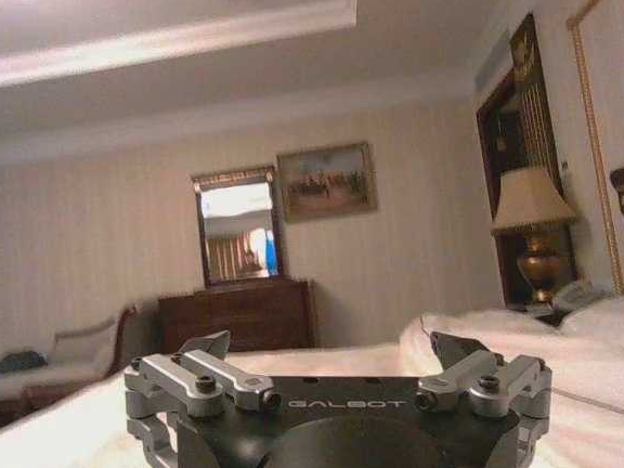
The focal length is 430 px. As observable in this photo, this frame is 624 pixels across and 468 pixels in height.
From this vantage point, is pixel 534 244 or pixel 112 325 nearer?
pixel 534 244

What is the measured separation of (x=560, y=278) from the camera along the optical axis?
2.14 m

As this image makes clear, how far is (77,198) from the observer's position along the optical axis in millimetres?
3702

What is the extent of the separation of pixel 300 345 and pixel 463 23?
2.48 meters

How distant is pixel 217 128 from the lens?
3668 millimetres

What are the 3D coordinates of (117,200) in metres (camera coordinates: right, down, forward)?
(-1.692, -0.288, 3.677)

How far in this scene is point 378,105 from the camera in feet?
11.75

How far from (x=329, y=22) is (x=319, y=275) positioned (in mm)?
1871

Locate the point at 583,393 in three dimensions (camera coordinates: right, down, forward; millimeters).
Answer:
(344, 203, 528)

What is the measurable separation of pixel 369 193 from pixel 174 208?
166.3cm

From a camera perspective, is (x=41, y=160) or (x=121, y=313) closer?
(x=121, y=313)

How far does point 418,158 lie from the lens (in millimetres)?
3517

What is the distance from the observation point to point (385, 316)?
3429 mm

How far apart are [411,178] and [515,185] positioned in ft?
4.43

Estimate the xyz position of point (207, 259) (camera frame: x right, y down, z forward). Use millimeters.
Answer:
(-873, 213, 3540)

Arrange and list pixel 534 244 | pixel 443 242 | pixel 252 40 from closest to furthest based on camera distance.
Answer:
pixel 534 244 < pixel 252 40 < pixel 443 242

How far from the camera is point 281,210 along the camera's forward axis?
11.687 feet

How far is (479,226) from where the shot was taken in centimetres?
342.4

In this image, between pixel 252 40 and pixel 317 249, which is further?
pixel 317 249

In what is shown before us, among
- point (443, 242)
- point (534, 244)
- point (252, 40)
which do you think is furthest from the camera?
point (443, 242)

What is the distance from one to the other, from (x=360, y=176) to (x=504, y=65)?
4.272 ft

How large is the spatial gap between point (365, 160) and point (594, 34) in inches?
73.75

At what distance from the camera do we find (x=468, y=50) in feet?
10.56
